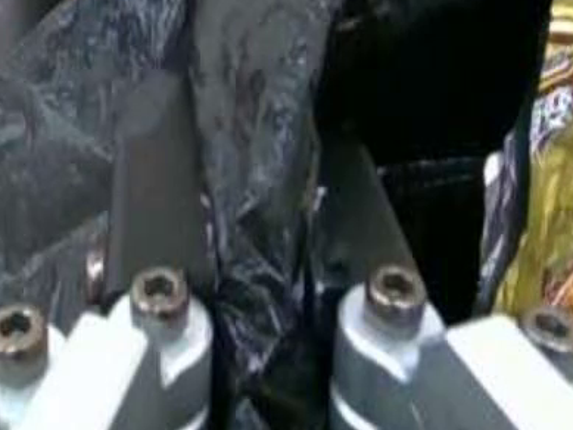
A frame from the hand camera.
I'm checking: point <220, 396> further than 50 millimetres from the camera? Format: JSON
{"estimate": true}

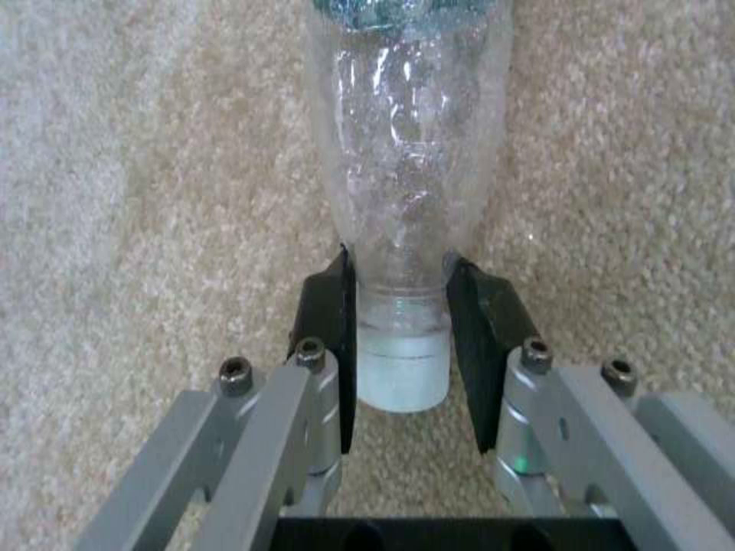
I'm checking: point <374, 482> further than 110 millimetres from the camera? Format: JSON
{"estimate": true}

